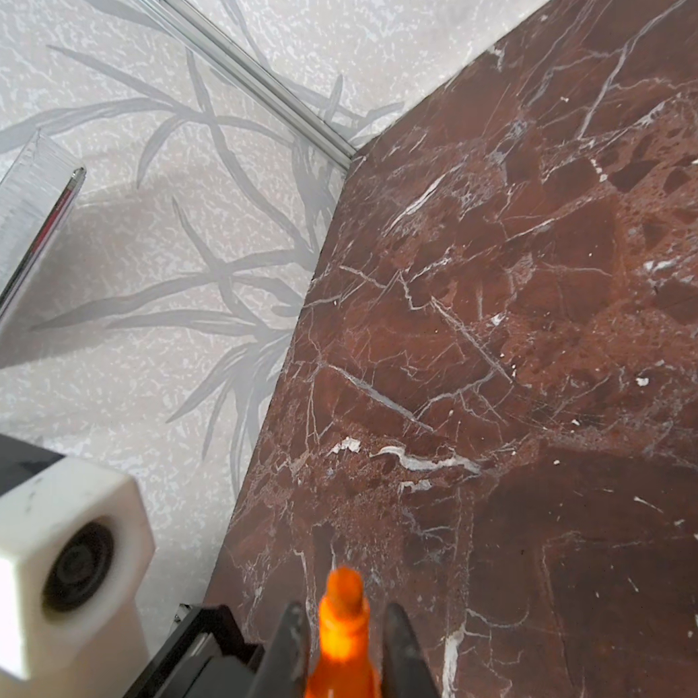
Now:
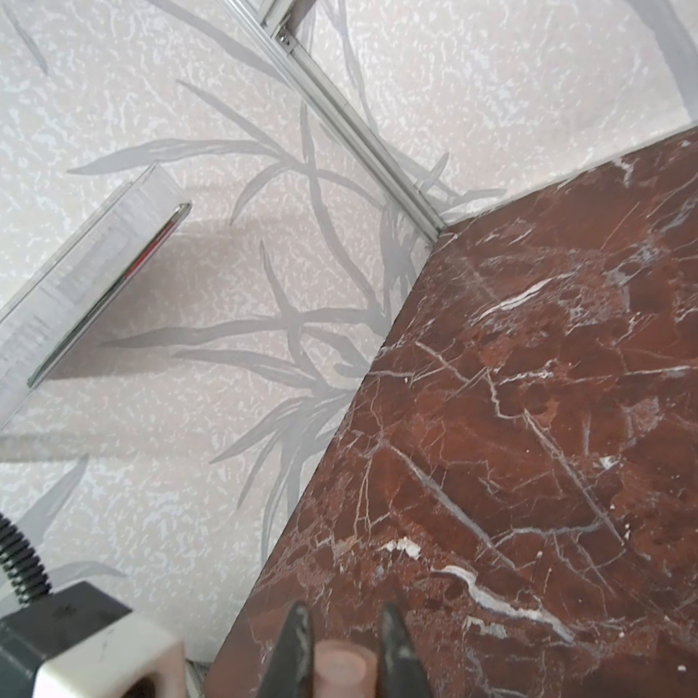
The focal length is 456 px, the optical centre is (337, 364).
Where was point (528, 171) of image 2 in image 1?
[419, 79]
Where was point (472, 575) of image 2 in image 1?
[401, 449]
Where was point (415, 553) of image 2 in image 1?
[356, 447]
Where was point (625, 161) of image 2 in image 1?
[497, 48]
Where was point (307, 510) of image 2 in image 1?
[266, 443]
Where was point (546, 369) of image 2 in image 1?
[446, 256]
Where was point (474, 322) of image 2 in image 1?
[386, 233]
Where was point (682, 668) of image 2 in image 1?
[556, 462]
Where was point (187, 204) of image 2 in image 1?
[81, 169]
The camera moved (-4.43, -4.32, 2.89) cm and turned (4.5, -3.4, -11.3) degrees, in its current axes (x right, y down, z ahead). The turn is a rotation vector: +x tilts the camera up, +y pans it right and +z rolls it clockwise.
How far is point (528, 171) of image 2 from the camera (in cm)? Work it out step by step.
Match in image 1: (419, 79)
Lens distortion: small, but non-square pixels can throw off triangulation
Depth by eye ≈ 64.1 cm
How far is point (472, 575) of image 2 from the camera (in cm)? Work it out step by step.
Match in image 1: (401, 449)
Lens distortion: small, but non-square pixels can throw off triangulation
Depth by eye ≈ 35.7 cm
